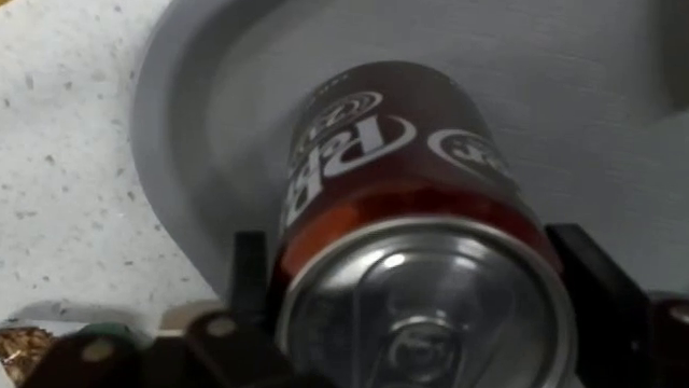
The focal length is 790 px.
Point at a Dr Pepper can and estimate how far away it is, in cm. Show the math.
Location: (424, 310)
Endpoints: (278, 257), (552, 251)
Size in pixels = √((552 − 278)² + (257 − 251)²) = 274 px
Actual size ≈ 5.0 cm
Distance = focal length × actual size ÷ size in pixels = 790 × 5.0 ÷ 274 = 14.4 cm
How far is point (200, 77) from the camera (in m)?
0.228
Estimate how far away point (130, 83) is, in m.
0.239
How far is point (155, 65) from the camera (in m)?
0.217
